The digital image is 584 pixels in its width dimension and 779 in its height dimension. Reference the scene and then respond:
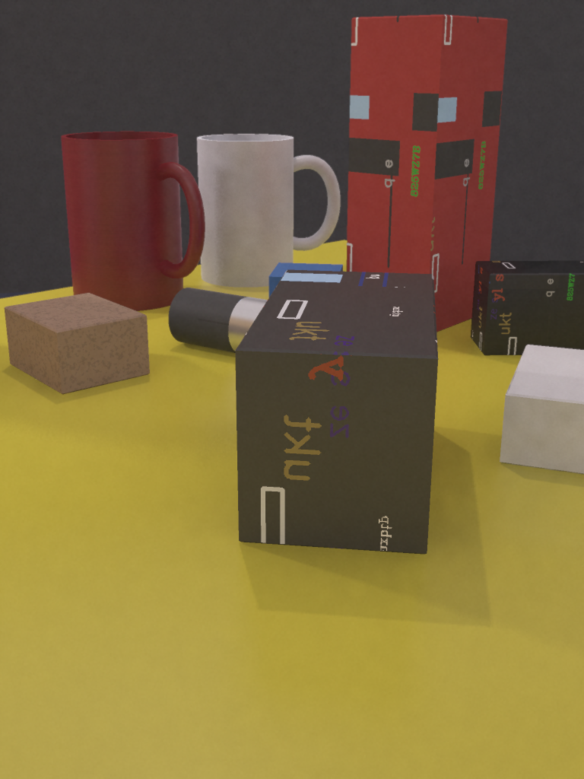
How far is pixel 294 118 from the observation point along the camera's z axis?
126.97 inches

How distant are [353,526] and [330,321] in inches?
2.90

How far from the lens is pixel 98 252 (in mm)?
614

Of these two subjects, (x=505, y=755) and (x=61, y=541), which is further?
(x=61, y=541)

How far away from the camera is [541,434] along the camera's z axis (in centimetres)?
38.2

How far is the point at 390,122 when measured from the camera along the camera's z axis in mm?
548

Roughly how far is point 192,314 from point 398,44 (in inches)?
7.65

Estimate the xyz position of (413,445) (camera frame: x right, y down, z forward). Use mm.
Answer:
(40, 18, 306)

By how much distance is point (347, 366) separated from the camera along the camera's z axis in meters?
0.300

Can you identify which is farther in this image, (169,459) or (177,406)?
(177,406)

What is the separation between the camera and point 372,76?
0.548 metres

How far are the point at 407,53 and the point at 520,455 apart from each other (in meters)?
0.262

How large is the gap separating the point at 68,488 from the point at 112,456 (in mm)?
34

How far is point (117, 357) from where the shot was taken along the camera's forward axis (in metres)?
0.485

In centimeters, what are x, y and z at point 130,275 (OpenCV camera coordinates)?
(-10.8, -7.6, 61.9)

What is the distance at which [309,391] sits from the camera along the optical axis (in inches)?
12.00
